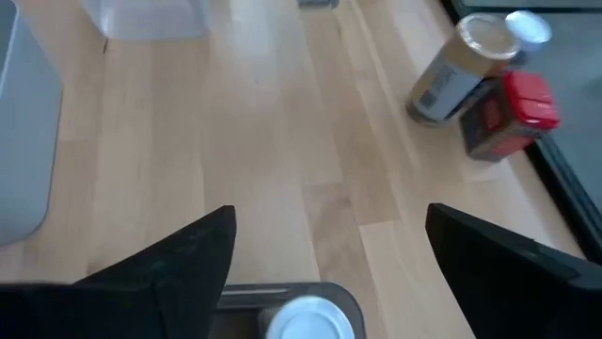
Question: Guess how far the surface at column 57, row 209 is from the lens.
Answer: 0.262m

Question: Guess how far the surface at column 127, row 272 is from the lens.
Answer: 0.063m

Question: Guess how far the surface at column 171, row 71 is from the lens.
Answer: 0.346m

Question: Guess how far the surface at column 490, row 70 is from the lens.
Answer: 0.287m

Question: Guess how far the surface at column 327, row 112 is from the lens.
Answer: 0.356m

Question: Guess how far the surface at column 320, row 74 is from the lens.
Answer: 0.379m

